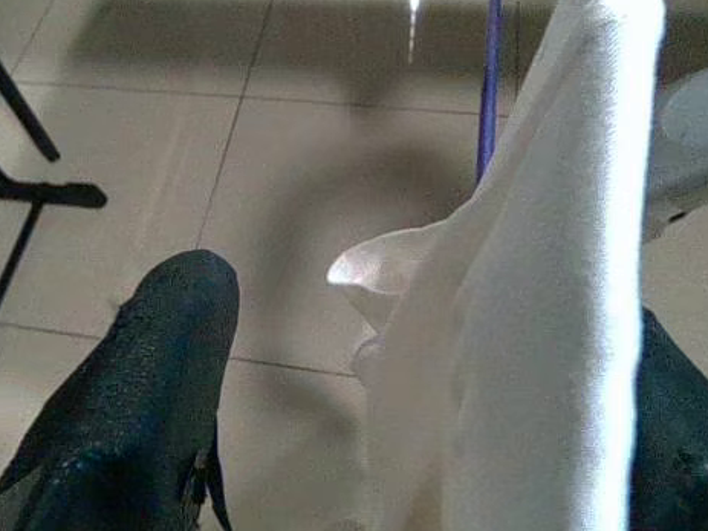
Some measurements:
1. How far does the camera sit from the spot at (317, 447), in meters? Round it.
0.93m
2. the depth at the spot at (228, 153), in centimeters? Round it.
115cm
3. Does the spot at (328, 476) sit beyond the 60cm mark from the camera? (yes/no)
yes
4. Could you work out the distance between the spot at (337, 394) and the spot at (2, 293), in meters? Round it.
0.59m
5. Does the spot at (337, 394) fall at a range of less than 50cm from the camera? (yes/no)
no
